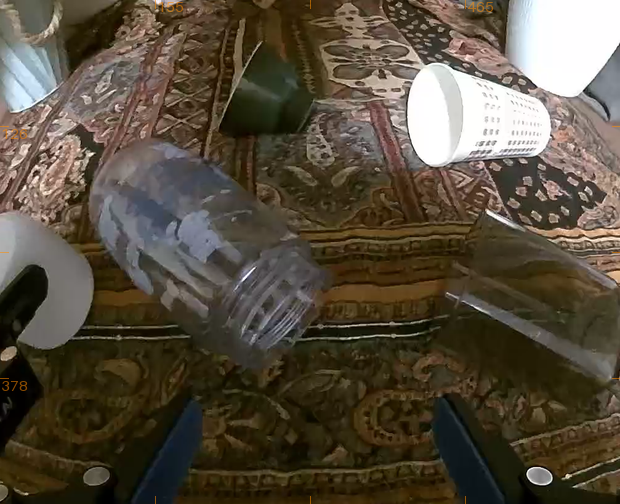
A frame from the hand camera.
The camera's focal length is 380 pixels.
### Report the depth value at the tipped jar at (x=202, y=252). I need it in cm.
~13.9 centimetres

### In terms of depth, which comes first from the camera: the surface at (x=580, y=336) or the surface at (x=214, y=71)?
The surface at (x=580, y=336)

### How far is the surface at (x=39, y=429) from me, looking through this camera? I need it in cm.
~15.5 centimetres

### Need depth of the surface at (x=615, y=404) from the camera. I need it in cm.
~15.8 centimetres

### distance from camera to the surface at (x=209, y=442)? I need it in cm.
~15.8 centimetres

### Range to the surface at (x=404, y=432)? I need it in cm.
~16.0 centimetres

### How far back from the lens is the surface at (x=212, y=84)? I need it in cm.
~32.0 centimetres

